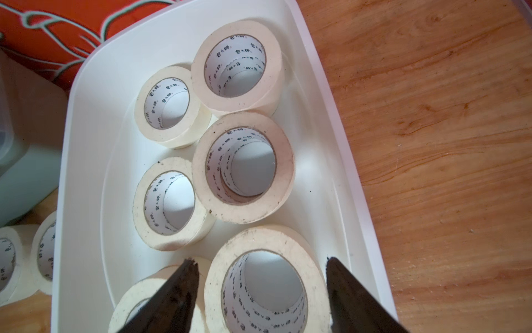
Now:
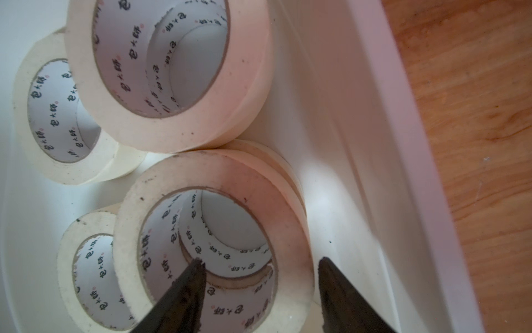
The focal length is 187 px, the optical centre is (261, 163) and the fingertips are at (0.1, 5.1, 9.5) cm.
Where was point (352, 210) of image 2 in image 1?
[326, 171]
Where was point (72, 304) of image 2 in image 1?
[139, 218]
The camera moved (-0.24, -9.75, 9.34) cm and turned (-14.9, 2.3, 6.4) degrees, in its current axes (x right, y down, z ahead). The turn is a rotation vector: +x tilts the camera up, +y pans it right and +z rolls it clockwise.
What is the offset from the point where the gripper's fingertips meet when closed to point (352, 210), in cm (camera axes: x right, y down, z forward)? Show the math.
Same point in image 1: (326, 171)
Lens distortion: small
Corrected for the turn = (326, 171) rotated by (14.9, -2.3, -6.4) degrees = (317, 115)
Parallax in y = 115 − 210 = -95 px
Pixels from centre = 115 − 163 = -48 px
Depth = (focal length × move down − pixels from centre × move ahead) / parallax = (187 × (-9.75) − (-48) × 9.34) / (-95) = (-1823.25 − (-448.32)) / (-95) = -1374.93 / (-95) = 14.5 cm
Right of the camera ≈ 7.1 cm
Down from the camera ≈ 3.4 cm
From the fingertips = (right, down, depth) − fingertips = (7.1, 3.4, 14.5) − (0.1, 5.1, 9.5) = (7.0, -1.7, 5.0) cm
If I closed now, would that point be between the fingertips? no
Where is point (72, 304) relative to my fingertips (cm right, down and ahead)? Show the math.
Same point in image 1: (139, 218)
Lens distortion: small
Corrected for the turn = (139, 218) rotated by (14.9, -2.3, -6.4) degrees = (139, 182)
Parallax in y = 182 − 304 = -122 px
Pixels from centre = 182 − 163 = 19 px
Depth = (focal length × move down − pixels from centre × move ahead) / parallax = (187 × (-9.75) − 19 × 9.34) / (-122) = (-1823.25 − 177.46) / (-122) = -2000.71 / (-122) = 16.4 cm
Right of the camera ≈ -16.7 cm
Down from the camera ≈ 11.6 cm
From the fingertips = (right, down, depth) − fingertips = (-16.7, 11.6, 16.4) − (0.1, 5.1, 9.5) = (-16.8, 6.5, 6.9) cm
If I closed now, would that point be between the fingertips? no
